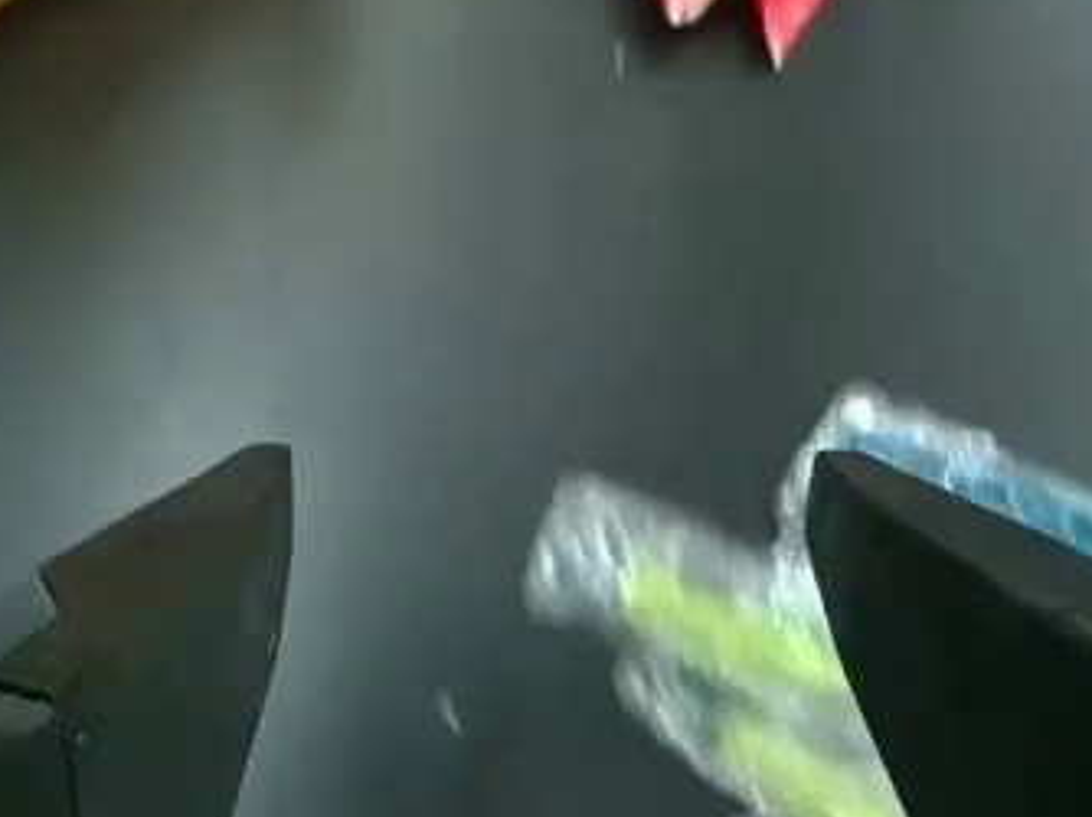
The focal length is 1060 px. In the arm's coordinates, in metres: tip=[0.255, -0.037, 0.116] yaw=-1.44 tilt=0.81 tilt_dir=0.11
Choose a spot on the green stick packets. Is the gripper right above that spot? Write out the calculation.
Green stick packets: at (727, 681)
Going straight down, the gripper lands at: (500, 660)
Offset right in the image ~ 0.044 m
Offset up in the image ~ -0.004 m
Image right, in the arm's axes = (cos(yaw), sin(yaw)) = (cos(-1.44), sin(-1.44)) = (0.130, -0.991)
Image up, in the arm's axes = (-sin(yaw), cos(yaw)) = (0.991, 0.130)
Move = offset right * image right + offset up * image up = 0.044 * (0.130, -0.991) + (-0.004) * (0.991, 0.130) = (0.002, -0.044) m
Goal = tip + move = (0.255, -0.037) + (0.002, -0.044) = (0.257, -0.081) m
Length of the move = sqrt(0.002**2 + (-0.044)**2) = 0.044 m
Lined up (within 0.02 m)? 0.044 >= 0.02, so no
